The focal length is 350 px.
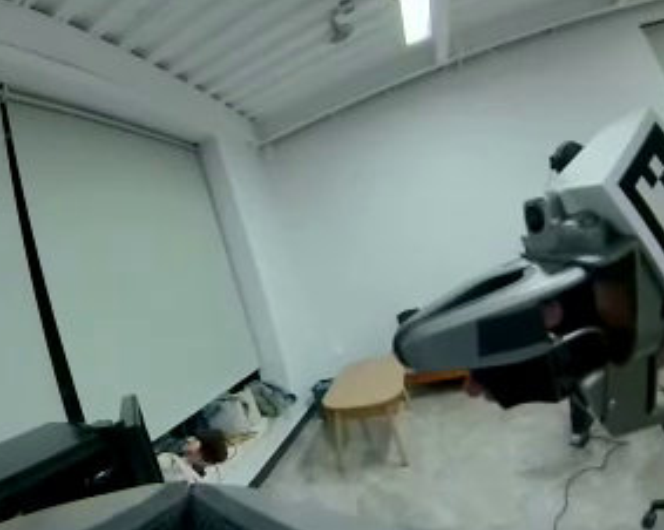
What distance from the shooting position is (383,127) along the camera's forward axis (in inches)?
140.16

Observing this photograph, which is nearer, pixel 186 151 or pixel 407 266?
pixel 186 151

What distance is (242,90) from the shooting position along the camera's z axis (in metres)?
3.02

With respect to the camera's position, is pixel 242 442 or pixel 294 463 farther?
pixel 294 463

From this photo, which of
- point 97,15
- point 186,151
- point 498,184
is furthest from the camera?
point 498,184

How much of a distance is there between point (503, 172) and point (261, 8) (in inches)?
95.32

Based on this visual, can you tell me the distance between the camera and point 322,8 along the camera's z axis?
2335 mm

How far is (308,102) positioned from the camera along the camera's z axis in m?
3.60

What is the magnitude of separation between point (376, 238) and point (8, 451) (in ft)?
11.06

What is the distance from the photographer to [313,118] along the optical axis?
360.8cm

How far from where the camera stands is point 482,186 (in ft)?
11.11

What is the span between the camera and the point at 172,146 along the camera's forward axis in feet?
8.58

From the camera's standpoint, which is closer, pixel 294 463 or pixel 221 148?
pixel 294 463

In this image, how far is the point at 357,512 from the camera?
5.655 feet

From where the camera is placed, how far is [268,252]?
321.7 cm

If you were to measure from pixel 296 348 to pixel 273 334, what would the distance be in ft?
1.17

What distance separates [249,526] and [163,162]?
109.29 inches

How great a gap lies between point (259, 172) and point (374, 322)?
1.89 metres

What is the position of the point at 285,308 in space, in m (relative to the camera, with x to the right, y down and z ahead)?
(-0.406, 0.387, 3.193)

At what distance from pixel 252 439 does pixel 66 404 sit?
130.4 centimetres

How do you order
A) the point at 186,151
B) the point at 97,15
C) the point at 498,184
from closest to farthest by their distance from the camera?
the point at 97,15 → the point at 186,151 → the point at 498,184

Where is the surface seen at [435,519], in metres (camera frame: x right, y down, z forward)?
(0.589, 1.185, 1.564)

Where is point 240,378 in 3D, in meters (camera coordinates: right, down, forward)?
(-0.661, 0.873, 2.572)
